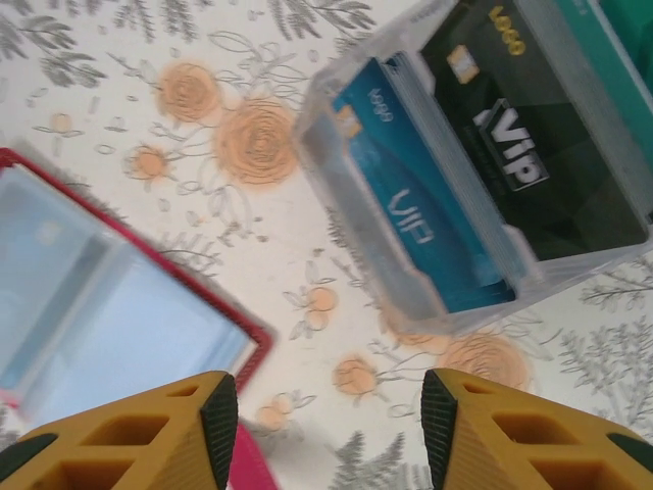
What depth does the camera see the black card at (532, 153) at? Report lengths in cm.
It's 13.0 centimeters away.
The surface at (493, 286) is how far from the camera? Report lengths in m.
0.134 meters from the camera.
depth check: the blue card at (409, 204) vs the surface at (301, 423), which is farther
Looks like the surface at (301, 423).
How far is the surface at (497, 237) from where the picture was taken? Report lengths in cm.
Looks like 12.9 centimeters.
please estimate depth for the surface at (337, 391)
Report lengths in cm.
It's about 18.5 centimeters away.
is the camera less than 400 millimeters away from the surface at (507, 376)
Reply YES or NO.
YES
